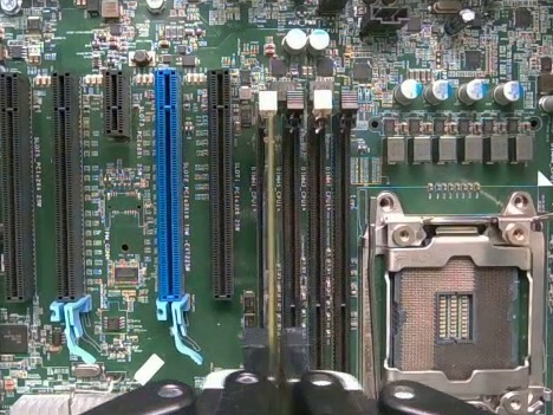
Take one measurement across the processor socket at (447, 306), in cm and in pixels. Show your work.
Physical size ≈ 6.7 cm
Edge pixels: (385, 308), (544, 303)
Size in the image = √((544 - 385)² + (308 - 303)²) = 159 px
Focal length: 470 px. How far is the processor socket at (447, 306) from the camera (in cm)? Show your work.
Depth = focal length × physical size / size in the image = 470 × 6.7 / 159 = 19.8 cm
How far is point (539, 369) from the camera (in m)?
0.194
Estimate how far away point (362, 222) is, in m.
0.192
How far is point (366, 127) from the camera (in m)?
0.192
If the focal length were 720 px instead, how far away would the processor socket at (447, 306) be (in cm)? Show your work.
Depth = focal length × physical size / size in the image = 720 × 6.7 / 159 = 30.3 cm
